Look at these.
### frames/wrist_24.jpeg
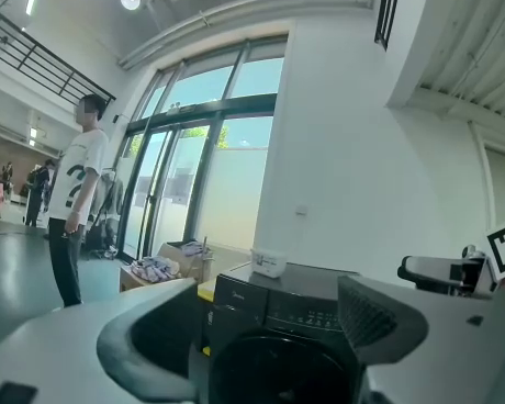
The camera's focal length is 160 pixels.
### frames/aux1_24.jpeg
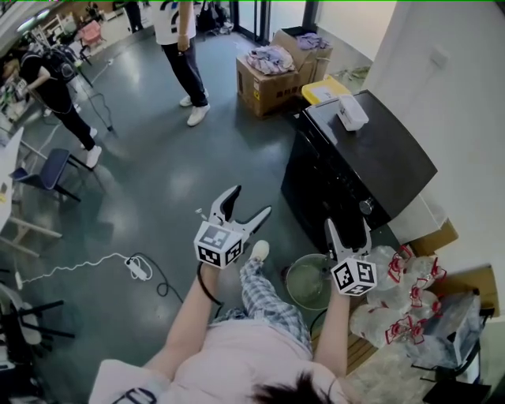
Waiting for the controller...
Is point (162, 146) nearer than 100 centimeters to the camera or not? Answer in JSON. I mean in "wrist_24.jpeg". {"answer": false}
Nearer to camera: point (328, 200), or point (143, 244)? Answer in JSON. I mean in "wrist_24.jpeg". {"answer": "point (328, 200)"}
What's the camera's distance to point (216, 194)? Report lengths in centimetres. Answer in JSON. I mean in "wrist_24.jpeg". {"answer_cm": 194}
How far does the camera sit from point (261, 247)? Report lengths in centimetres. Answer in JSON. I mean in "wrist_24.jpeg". {"answer_cm": 135}
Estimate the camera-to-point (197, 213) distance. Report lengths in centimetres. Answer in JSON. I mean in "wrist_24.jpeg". {"answer_cm": 199}
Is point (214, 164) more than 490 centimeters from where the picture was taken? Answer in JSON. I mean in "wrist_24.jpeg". {"answer": false}
